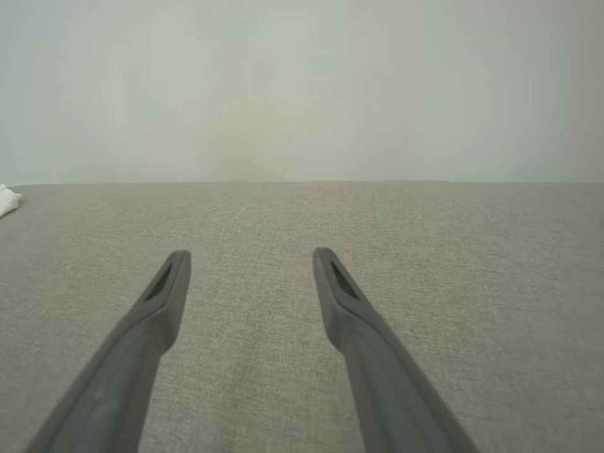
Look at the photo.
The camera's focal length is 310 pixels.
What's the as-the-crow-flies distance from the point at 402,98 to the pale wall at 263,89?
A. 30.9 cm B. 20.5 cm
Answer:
B
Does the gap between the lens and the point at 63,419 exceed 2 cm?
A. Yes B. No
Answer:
A
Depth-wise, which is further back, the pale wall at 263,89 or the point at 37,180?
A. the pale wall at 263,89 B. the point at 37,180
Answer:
B
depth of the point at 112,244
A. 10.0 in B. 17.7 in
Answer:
A
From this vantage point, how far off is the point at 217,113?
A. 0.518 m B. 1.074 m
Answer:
A
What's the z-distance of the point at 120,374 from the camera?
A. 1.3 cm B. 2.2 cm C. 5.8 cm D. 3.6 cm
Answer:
C
